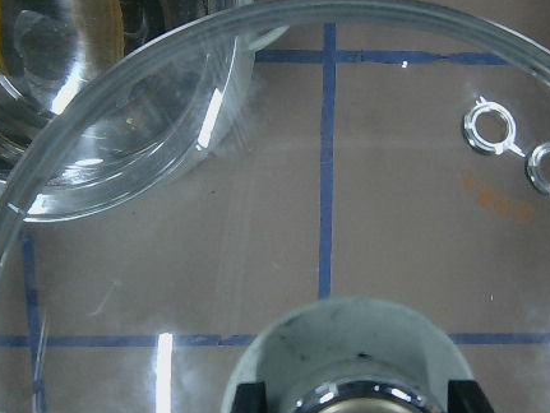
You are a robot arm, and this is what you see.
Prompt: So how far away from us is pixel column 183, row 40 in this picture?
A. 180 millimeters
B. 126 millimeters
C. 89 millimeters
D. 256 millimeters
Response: A

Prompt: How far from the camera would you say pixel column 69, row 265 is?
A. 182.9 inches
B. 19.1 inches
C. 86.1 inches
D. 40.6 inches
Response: B

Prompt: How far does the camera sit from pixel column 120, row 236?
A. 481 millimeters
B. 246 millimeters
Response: A

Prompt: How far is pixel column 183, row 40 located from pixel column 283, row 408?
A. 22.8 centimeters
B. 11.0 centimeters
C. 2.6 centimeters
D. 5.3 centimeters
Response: B

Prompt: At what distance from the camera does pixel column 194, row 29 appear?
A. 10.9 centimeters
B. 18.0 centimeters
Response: B

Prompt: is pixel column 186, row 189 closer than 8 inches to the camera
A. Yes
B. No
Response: B

